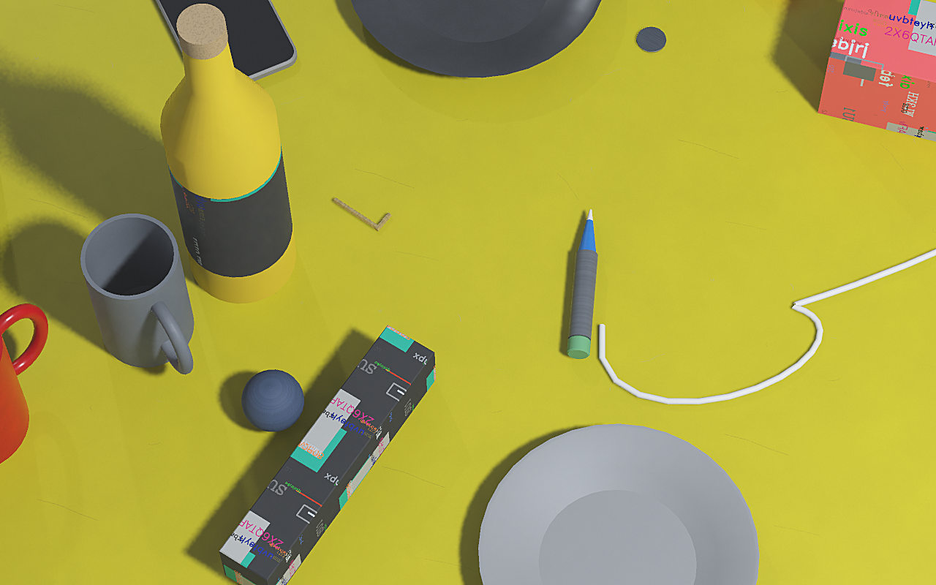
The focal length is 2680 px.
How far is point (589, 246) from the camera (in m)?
1.90
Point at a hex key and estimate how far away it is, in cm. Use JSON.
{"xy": [362, 216], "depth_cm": 192.1}
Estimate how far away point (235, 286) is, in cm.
187.0
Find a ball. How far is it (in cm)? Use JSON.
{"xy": [273, 400], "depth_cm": 181.4}
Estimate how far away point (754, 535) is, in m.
1.78
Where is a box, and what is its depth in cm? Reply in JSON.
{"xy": [330, 461], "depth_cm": 178.9}
